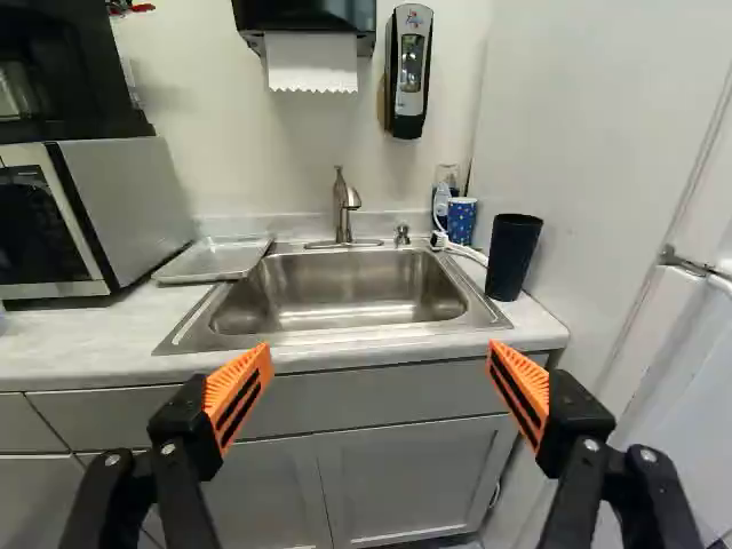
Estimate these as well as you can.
real distance the soap dispenser at pixel (x=408, y=71) to the microwave at pixel (x=125, y=200) - 0.759 meters
camera proximity the steel sink at pixel (x=355, y=299) vs the soap dispenser at pixel (x=408, y=71) - the soap dispenser
longest side of the tall dark cup at pixel (x=515, y=256) - 0.183 meters
farther from lens, the smaller blue patterned cup at pixel (x=461, y=216) or the tall dark cup at pixel (x=515, y=256) - the smaller blue patterned cup
